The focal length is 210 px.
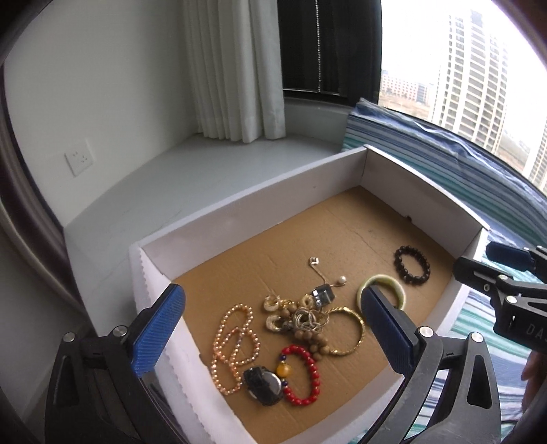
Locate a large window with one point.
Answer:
(462, 61)

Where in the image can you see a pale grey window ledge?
(212,164)

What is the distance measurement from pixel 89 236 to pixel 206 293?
39.6 centimetres

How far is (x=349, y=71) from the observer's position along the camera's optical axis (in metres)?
0.522

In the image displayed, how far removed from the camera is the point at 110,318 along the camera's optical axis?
250 mm

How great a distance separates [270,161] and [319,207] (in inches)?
9.13

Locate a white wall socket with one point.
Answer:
(79, 159)

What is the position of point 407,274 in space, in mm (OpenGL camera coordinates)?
(216, -76, -279)

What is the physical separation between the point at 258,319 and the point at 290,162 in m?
0.420

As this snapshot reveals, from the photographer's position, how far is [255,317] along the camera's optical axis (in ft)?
0.847

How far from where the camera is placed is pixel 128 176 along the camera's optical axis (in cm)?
59.4

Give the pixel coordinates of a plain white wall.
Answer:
(103, 85)

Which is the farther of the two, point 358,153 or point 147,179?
point 147,179

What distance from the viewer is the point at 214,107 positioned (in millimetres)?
620

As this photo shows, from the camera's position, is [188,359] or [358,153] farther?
[358,153]

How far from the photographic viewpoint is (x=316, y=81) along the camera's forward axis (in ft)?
2.051

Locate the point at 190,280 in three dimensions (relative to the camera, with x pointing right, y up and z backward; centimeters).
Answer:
(-12.4, -8.3, -30.2)

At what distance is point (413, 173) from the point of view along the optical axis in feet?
1.047

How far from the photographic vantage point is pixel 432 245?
315mm

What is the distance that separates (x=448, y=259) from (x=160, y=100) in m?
0.935

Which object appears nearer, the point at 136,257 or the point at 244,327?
the point at 136,257
